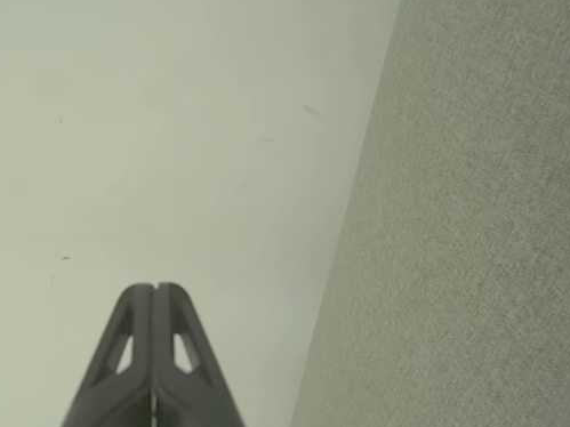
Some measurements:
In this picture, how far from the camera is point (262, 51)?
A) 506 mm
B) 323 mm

A

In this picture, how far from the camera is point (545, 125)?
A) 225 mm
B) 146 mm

A

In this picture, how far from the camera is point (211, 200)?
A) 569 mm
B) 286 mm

A

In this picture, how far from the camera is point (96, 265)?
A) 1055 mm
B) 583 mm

B

